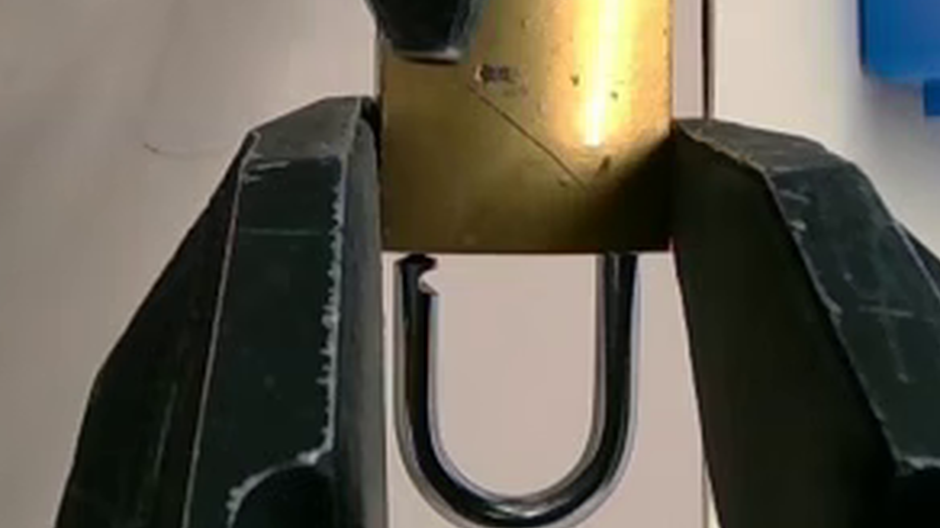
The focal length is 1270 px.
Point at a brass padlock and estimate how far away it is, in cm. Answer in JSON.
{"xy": [529, 149], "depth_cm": 10.3}
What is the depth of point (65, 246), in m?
0.169
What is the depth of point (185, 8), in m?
0.190
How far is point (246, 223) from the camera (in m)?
0.079
